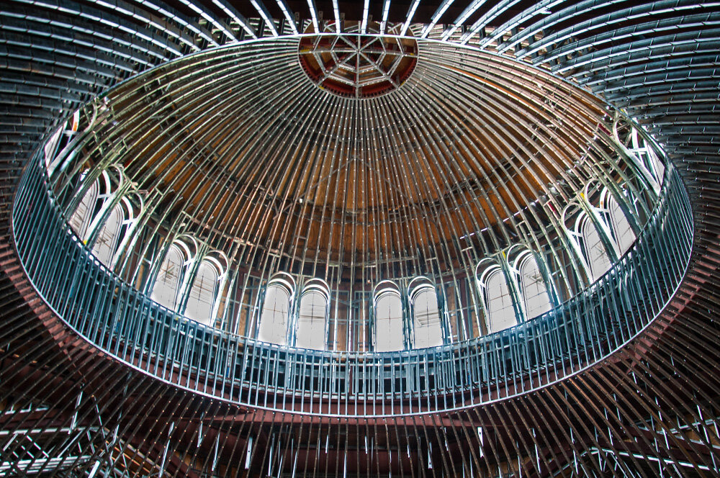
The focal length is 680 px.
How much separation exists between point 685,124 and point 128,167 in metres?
14.2

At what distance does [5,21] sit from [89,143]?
7453mm

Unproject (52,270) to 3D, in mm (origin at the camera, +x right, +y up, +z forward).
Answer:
(-6687, -682, 14875)

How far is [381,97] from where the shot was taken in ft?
64.4

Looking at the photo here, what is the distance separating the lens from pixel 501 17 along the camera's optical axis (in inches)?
524

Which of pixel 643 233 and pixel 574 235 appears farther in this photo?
pixel 574 235

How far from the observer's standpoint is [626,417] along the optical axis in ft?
51.4

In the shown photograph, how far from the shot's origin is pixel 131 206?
1947cm

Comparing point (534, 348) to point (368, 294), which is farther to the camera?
point (368, 294)

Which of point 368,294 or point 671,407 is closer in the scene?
point 671,407

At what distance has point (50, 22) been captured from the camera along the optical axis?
419 inches

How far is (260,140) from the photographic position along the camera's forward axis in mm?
20641

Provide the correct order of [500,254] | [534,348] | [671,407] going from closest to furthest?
[671,407] → [534,348] → [500,254]

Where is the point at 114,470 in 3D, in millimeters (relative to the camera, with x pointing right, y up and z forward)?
(-5990, -5655, 16688)

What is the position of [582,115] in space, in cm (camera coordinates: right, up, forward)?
(578, 321, 1778)

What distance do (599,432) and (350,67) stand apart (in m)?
11.4

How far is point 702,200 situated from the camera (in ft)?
40.9

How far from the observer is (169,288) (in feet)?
66.2

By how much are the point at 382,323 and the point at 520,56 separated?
11.0 m

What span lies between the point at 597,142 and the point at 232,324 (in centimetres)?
1174

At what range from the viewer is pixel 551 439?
715 inches

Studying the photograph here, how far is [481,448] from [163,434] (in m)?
8.34

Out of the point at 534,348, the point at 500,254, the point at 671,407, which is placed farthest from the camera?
the point at 500,254
